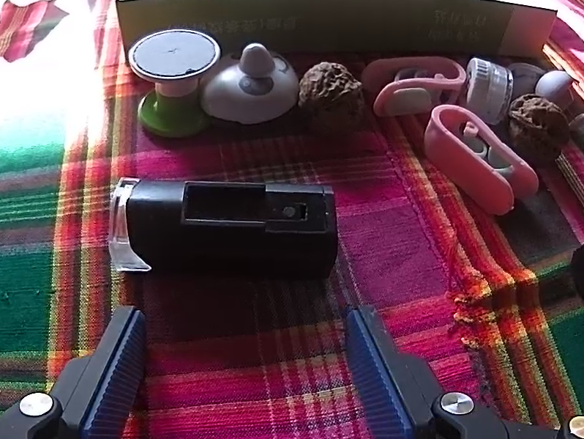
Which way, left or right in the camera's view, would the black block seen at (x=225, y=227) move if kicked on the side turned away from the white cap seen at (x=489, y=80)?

right

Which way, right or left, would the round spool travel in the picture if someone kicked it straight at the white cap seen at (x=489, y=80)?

right

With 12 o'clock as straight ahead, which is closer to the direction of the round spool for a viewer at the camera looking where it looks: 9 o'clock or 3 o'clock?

9 o'clock

